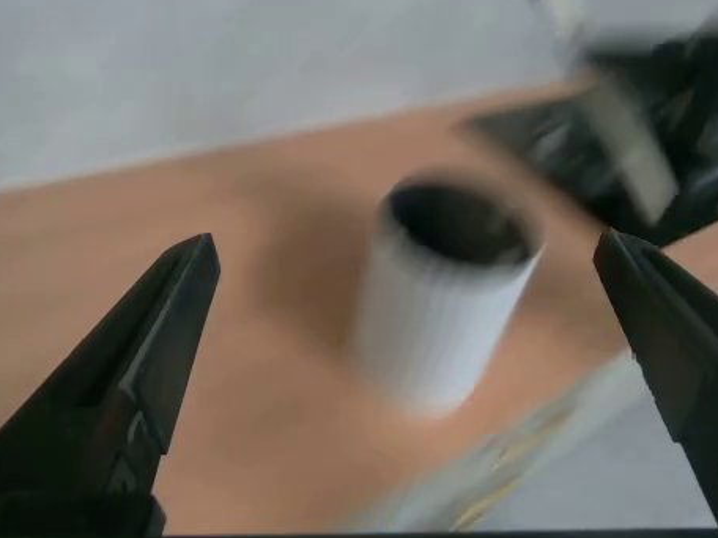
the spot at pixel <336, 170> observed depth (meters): 0.80
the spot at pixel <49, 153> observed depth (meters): 0.67
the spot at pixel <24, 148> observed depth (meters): 0.65
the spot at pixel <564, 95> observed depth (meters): 1.14
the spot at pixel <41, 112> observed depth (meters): 0.63
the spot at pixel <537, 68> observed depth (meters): 1.15
